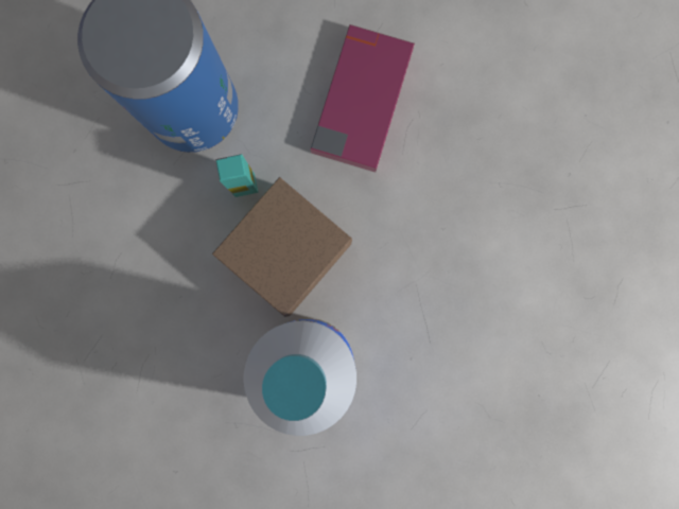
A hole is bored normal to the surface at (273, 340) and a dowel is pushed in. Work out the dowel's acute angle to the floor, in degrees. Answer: 32°
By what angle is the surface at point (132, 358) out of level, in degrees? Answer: 0°
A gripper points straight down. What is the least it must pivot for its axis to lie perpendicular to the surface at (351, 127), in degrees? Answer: 0°
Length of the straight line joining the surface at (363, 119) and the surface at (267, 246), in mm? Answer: 112 mm
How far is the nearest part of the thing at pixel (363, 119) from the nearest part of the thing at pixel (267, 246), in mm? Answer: 31 mm
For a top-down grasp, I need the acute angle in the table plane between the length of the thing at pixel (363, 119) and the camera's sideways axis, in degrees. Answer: 73°
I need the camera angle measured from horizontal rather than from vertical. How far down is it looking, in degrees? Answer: 85°
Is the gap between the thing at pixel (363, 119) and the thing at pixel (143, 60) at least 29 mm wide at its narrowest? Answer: yes
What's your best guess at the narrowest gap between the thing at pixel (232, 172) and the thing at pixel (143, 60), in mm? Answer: 25 mm
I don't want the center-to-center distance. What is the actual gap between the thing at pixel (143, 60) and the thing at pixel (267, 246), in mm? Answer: 54 mm
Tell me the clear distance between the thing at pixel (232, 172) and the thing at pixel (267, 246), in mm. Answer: 12 mm
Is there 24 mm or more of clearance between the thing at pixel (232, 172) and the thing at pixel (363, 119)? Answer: yes
